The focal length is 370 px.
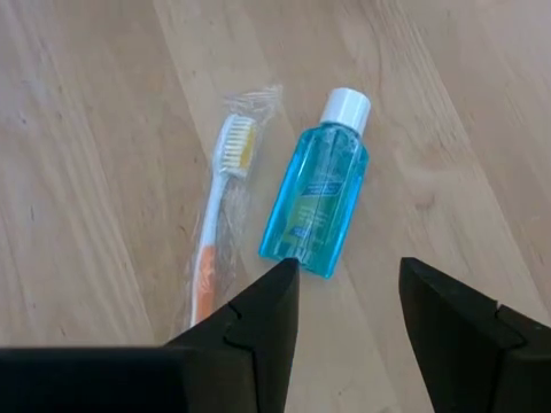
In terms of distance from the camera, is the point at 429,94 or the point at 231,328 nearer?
the point at 231,328

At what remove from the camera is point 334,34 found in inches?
8.15

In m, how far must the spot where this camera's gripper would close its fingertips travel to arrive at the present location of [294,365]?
0.08

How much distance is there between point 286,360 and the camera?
8.4cm

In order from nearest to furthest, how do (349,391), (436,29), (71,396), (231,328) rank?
(71,396), (231,328), (349,391), (436,29)

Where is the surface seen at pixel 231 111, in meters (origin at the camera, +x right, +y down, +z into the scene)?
(-0.022, -0.049, 0.194)

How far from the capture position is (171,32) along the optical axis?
0.663 feet

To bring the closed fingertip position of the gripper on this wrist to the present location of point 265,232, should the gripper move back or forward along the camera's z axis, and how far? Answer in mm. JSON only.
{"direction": "forward", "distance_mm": 63}

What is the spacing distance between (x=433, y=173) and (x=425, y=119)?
0.103 feet

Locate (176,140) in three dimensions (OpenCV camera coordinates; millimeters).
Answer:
(-49, -33, 190)

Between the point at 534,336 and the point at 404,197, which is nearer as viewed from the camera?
the point at 534,336

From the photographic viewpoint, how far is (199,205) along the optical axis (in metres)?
0.18

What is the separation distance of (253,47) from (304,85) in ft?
0.11

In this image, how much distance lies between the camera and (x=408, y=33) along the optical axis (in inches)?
8.25

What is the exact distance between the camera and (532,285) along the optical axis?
18.1 centimetres

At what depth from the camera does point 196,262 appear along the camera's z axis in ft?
0.58

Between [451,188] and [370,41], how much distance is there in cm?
9.5

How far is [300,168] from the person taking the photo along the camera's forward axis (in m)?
0.17

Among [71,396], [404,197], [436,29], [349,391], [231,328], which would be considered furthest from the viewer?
[436,29]

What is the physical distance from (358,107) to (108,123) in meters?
0.12

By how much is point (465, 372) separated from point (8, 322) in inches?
7.17

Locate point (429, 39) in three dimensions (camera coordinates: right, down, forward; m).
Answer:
(0.091, -0.098, 0.210)

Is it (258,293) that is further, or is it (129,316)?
(129,316)

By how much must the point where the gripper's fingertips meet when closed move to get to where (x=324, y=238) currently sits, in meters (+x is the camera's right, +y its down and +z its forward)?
(0.000, -0.005, 0.057)

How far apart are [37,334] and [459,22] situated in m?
0.27

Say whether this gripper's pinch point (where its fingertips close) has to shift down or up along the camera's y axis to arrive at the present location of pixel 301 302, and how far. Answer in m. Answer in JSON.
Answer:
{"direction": "down", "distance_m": 0.026}

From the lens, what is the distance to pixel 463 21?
0.21m
